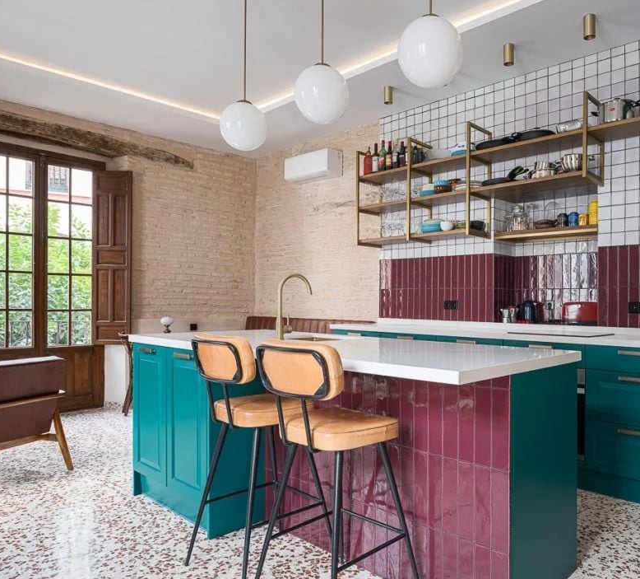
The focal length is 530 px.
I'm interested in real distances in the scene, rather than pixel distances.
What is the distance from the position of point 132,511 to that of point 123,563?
0.67m

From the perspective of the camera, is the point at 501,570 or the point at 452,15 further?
the point at 452,15

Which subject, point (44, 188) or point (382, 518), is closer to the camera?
point (382, 518)

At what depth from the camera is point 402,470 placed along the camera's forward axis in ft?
7.31

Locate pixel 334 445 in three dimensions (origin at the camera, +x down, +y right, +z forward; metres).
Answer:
(0.56, 0.05, 1.90)

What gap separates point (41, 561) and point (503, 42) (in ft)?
14.2

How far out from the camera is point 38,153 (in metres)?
5.87

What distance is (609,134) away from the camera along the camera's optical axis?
12.2ft

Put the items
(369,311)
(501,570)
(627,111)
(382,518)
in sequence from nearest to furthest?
(501,570)
(382,518)
(627,111)
(369,311)

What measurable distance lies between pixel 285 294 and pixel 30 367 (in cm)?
364

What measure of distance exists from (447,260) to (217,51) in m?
2.74

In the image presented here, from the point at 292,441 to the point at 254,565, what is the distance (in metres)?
0.80

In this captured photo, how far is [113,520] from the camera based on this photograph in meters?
3.02

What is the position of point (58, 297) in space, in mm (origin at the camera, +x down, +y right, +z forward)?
(96, -2870, 5993)

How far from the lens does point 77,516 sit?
10.1ft

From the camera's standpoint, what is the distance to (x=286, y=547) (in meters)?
2.63

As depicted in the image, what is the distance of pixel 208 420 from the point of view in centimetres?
273

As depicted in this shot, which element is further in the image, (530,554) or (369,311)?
(369,311)

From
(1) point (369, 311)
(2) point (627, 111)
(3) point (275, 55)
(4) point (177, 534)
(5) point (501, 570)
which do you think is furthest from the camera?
(1) point (369, 311)

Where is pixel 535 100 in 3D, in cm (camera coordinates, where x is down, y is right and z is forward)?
(-157, 181, 433)

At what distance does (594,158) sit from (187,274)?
480 cm

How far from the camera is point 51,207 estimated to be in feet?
19.6

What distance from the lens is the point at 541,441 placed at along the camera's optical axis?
79.4 inches
